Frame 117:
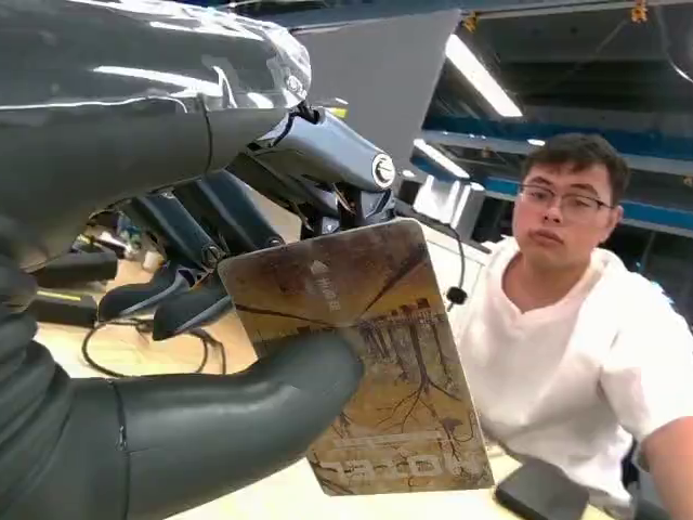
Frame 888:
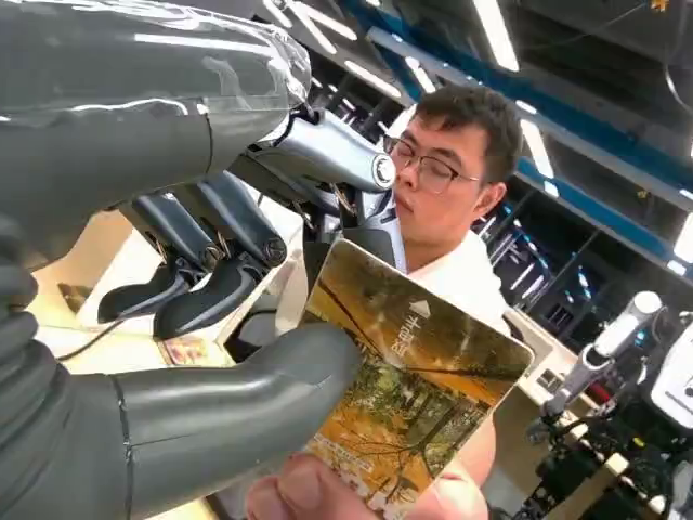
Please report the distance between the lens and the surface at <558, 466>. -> 1781 mm
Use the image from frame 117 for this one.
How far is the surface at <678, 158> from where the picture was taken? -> 3669 mm
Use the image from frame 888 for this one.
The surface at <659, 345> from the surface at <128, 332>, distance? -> 1795 mm
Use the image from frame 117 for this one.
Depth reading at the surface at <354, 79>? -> 671 mm
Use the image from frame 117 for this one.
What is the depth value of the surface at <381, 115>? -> 611 mm
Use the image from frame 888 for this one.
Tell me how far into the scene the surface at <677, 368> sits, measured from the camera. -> 1539 mm
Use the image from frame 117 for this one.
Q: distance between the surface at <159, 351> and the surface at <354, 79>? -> 456 mm
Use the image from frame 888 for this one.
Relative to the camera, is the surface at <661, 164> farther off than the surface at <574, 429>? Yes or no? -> Yes
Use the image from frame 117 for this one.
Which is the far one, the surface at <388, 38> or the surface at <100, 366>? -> The surface at <388, 38>
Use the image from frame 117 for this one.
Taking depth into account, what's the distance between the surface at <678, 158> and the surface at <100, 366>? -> 4444 mm
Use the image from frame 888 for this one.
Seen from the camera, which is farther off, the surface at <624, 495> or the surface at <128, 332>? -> The surface at <624, 495>
